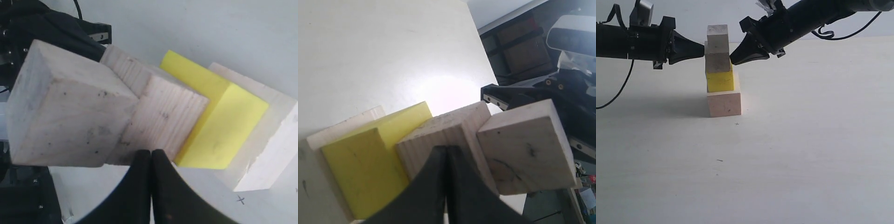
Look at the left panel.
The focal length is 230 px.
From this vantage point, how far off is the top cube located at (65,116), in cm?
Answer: 8.7cm
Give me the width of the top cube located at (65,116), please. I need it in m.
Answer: 0.053m
